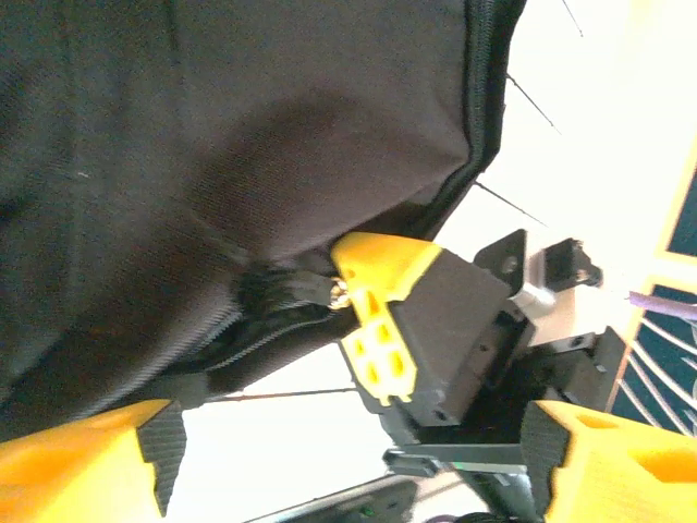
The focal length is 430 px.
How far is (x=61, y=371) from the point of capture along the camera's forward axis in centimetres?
12.1

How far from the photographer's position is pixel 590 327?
0.20 metres

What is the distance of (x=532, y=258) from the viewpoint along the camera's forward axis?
21.3 cm

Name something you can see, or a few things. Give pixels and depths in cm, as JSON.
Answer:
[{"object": "backpack", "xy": [218, 142], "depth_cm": 14.9}]

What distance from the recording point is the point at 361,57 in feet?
0.58

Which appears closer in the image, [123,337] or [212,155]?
[123,337]

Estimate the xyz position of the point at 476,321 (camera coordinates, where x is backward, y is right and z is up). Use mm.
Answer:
(-159, 48, -21)

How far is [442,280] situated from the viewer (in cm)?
15.9

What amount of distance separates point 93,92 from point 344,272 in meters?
0.10

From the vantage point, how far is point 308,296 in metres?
0.16

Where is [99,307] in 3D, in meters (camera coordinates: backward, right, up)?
(-0.128, -0.074, -0.013)

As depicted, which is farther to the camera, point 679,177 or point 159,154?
point 679,177

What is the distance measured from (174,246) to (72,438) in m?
0.07

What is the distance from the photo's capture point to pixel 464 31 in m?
0.20

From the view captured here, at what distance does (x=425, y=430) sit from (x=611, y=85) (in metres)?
0.58

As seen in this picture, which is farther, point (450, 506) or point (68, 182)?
point (450, 506)

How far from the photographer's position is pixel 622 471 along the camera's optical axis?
0.208 ft

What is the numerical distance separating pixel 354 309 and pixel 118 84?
10.8cm
